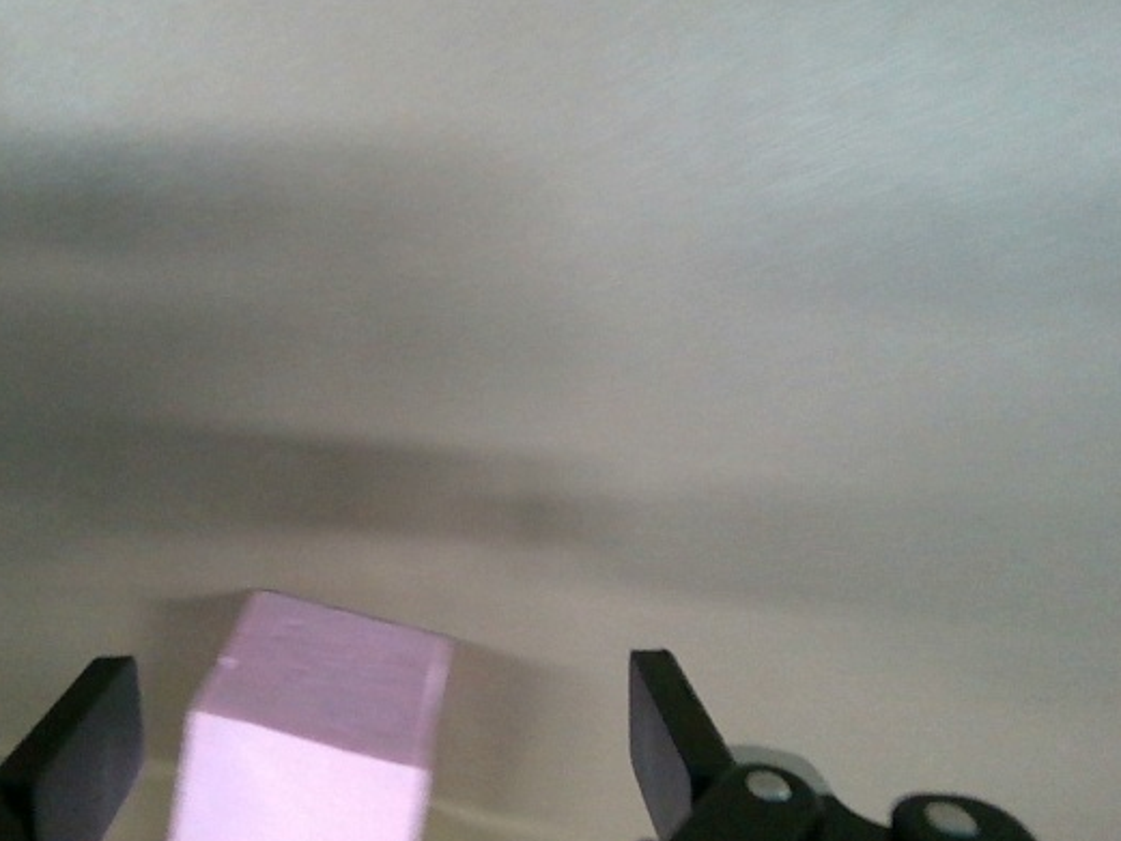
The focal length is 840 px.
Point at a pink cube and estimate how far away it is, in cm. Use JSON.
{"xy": [304, 764], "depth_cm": 20.7}
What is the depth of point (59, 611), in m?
0.274
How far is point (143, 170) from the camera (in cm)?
23.4
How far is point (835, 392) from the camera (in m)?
0.231
